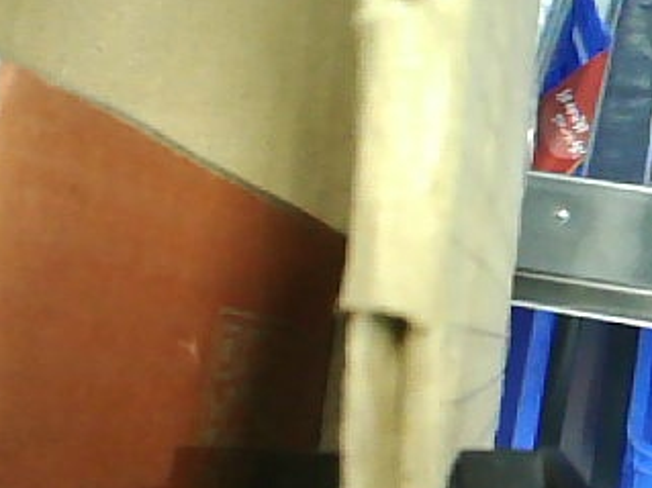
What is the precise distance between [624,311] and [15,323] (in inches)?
20.81

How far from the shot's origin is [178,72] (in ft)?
0.99

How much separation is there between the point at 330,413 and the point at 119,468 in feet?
0.27

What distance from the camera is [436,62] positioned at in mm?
85

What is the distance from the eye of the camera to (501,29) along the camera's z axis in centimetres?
11.9

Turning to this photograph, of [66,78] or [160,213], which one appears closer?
[160,213]

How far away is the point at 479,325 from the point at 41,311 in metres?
0.05

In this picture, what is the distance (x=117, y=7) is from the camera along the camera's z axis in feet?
1.01

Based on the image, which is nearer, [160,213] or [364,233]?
[364,233]

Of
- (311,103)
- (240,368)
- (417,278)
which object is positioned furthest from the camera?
(311,103)

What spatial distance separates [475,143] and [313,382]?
9.3 centimetres

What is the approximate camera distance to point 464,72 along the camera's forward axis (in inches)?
3.51

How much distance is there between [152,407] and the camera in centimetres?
11.7

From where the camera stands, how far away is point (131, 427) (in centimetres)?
11.2

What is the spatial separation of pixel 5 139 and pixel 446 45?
0.127 feet

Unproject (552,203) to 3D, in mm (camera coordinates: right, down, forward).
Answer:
(126, -23, 556)

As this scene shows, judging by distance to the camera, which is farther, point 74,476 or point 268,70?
point 268,70

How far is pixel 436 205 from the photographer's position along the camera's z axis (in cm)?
8.5

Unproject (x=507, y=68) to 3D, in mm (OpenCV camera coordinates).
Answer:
(24, -23, 131)

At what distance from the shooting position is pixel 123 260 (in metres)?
0.11

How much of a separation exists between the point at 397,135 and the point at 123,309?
1.64 inches

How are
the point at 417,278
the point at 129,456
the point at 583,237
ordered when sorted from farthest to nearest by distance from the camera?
the point at 583,237
the point at 129,456
the point at 417,278

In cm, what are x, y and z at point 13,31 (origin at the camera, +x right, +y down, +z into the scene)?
(-9.2, -6.3, 31.2)
